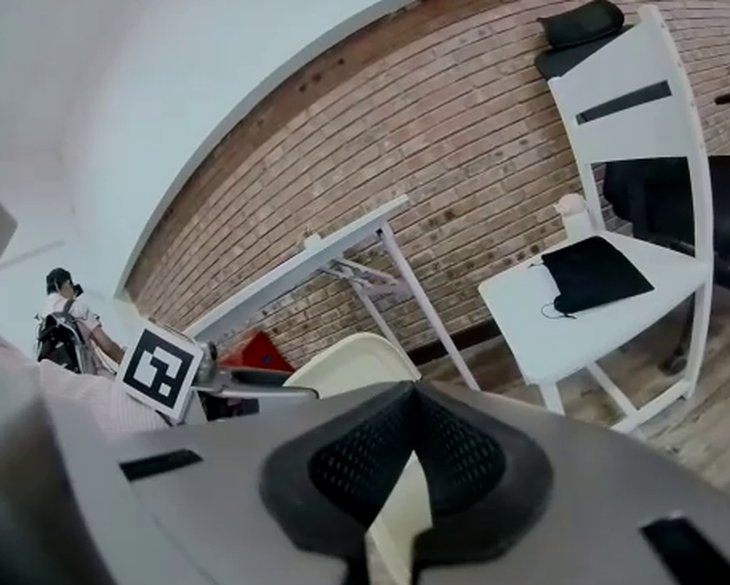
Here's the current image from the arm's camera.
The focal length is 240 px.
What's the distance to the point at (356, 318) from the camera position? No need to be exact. 45 inches
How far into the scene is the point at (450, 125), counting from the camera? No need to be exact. 28 inches
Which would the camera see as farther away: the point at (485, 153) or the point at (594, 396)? The point at (485, 153)
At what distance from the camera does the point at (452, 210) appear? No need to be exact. 33 inches
